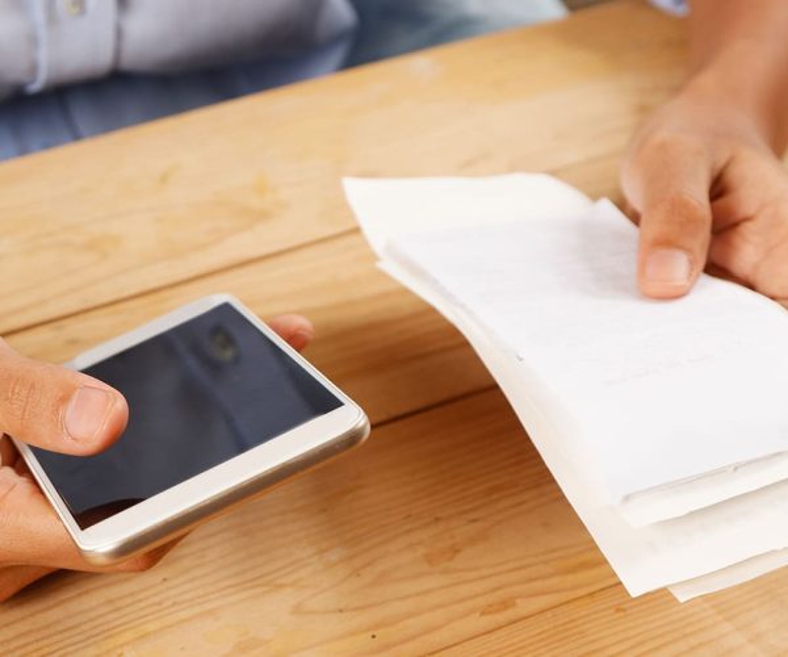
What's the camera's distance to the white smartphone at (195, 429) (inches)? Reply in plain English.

Roughly 15.1 in.

